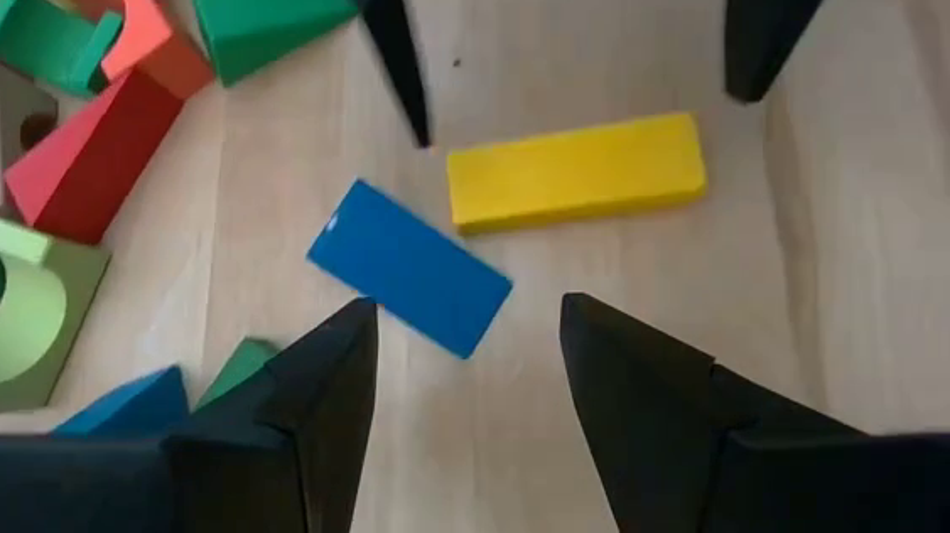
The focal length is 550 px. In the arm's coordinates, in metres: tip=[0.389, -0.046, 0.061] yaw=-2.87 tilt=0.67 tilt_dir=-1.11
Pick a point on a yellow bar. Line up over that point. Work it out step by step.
Yellow bar: pixel (616, 169)
Where the gripper would land: (481, 358)
Error right in the picture ~ 0.044 m
Error up in the picture ~ 0.053 m
Picture right, in the arm's axes = (cos(yaw), sin(yaw)) = (cos(-2.87), sin(-2.87)) = (-0.963, -0.268)
Picture up, in the arm's axes = (-sin(yaw), cos(yaw)) = (0.268, -0.963)
Move = error right * picture right + error up * picture up = 0.044 * (-0.963, -0.268) + 0.053 * (0.268, -0.963) = (-0.028, -0.063) m
Goal = tip + move = (0.389, -0.046) + (-0.028, -0.063) = (0.361, -0.109) m
Length of the move = sqrt((-0.028)**2 + (-0.063)**2) = 0.069 m
Already lined up (within 0.02 m)? 0.069 >= 0.02, so no
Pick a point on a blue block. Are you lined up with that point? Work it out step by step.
Blue block: pixel (380, 248)
Where the gripper would land: (481, 358)
Error right in the picture ~ -0.029 m
Error up in the picture ~ 0.032 m
Picture right, in the arm's axes = (cos(yaw), sin(yaw)) = (cos(-2.87), sin(-2.87)) = (-0.963, -0.268)
Picture up, in the arm's axes = (-sin(yaw), cos(yaw)) = (0.268, -0.963)
Move = error right * picture right + error up * picture up = -0.029 * (-0.963, -0.268) + 0.032 * (0.268, -0.963) = (0.037, -0.023) m
Goal = tip + move = (0.389, -0.046) + (0.037, -0.023) = (0.426, -0.069) m
Length of the move = sqrt(0.037**2 + (-0.023)**2) = 0.044 m
Lined up (within 0.02 m)? 0.044 >= 0.02, so no
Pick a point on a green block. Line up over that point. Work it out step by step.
Green block: pixel (267, 9)
Where the gripper would land: (481, 358)
Error right in the picture ~ -0.072 m
Error up in the picture ~ 0.125 m
Picture right, in the arm's axes = (cos(yaw), sin(yaw)) = (cos(-2.87), sin(-2.87)) = (-0.963, -0.268)
Picture up, in the arm's axes = (-sin(yaw), cos(yaw)) = (0.268, -0.963)
Move = error right * picture right + error up * picture up = -0.072 * (-0.963, -0.268) + 0.125 * (0.268, -0.963) = (0.103, -0.101) m
Goal = tip + move = (0.389, -0.046) + (0.103, -0.101) = (0.492, -0.147) m
Length of the move = sqrt(0.103**2 + (-0.101)**2) = 0.144 m
Already lined up (within 0.02 m)? 0.144 >= 0.02, so no
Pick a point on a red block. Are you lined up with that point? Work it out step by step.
Red block: pixel (71, 179)
Where the gripper would land: (481, 358)
Error right in the picture ~ -0.137 m
Error up in the picture ~ 0.060 m
Picture right, in the arm's axes = (cos(yaw), sin(yaw)) = (cos(-2.87), sin(-2.87)) = (-0.963, -0.268)
Picture up, in the arm's axes = (-sin(yaw), cos(yaw)) = (0.268, -0.963)
Move = error right * picture right + error up * picture up = -0.137 * (-0.963, -0.268) + 0.060 * (0.268, -0.963) = (0.148, -0.021) m
Goal = tip + move = (0.389, -0.046) + (0.148, -0.021) = (0.537, -0.067) m
Length of the move = sqrt(0.148**2 + (-0.021)**2) = 0.149 m
Lined up (within 0.02 m)? 0.149 >= 0.02, so no
